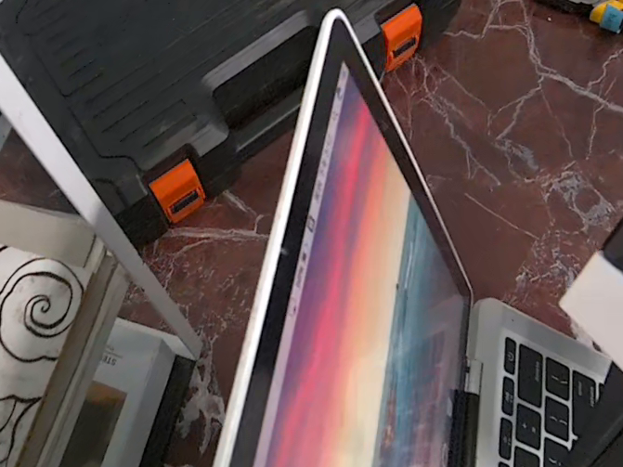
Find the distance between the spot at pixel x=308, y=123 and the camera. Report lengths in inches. 6.5 inches
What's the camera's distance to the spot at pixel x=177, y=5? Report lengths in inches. 20.6 inches
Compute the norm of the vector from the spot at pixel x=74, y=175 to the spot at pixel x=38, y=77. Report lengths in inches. 12.2 inches
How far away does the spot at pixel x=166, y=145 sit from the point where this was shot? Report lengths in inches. 18.2 inches
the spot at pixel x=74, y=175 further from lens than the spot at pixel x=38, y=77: No
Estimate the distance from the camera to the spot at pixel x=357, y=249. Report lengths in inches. 7.8 inches
